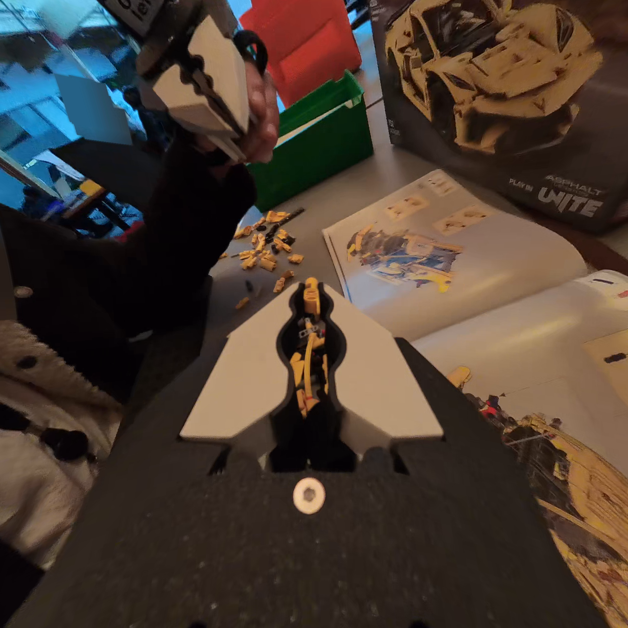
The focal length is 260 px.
So how far away from us is the spot at pixel x=604, y=231 in this picture?
=> 9.2 inches
So how far away from us is the spot at pixel x=3, y=512 in this picture?
=> 9.7 inches
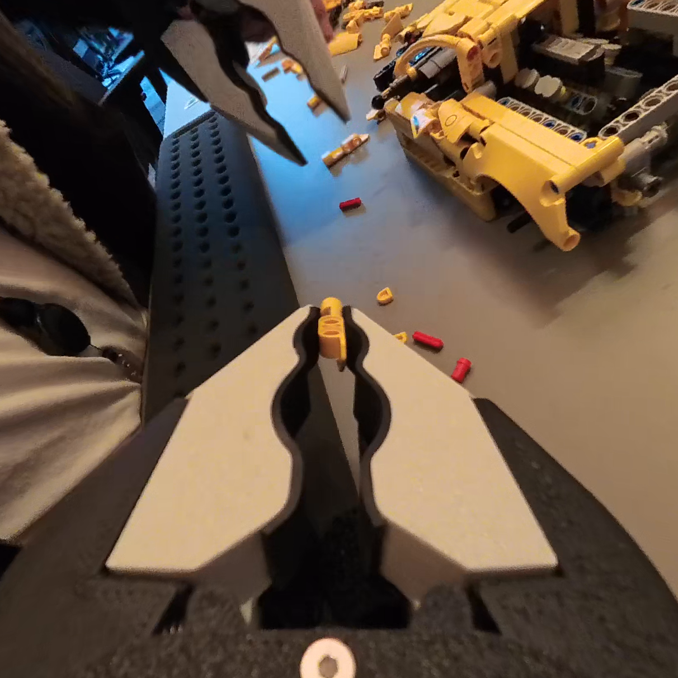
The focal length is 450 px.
So how far away from us is the spot at pixel x=253, y=71 in this picture?
=> 23.0 inches
So how far away from us is the spot at pixel x=545, y=22 in this picture?
=> 8.5 inches
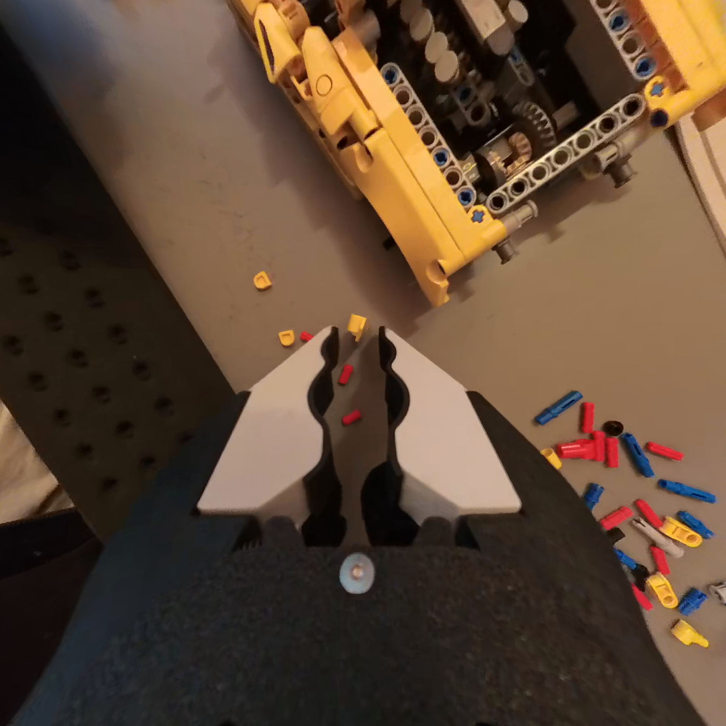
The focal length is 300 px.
So how far away from us is the spot at pixel x=412, y=169 in this picture?
=> 4.1 inches
So how far away from us is the spot at pixel x=314, y=58 in this picture?
=> 4.0 inches
